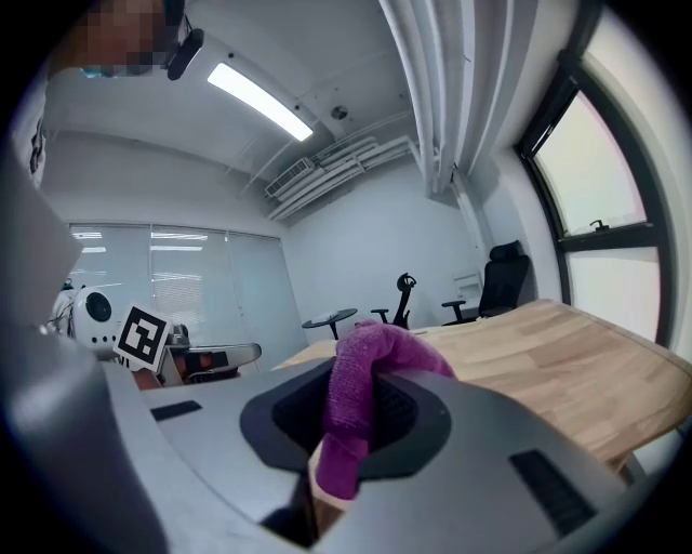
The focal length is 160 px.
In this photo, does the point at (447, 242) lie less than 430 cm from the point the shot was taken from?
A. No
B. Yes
B. Yes
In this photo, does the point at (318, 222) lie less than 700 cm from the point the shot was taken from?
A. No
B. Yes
B. Yes
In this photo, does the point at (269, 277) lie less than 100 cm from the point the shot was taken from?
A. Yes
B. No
B. No
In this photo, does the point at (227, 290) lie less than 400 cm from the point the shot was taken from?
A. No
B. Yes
B. Yes
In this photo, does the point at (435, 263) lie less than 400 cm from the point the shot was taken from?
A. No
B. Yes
B. Yes
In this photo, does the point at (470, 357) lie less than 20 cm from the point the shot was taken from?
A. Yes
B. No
B. No
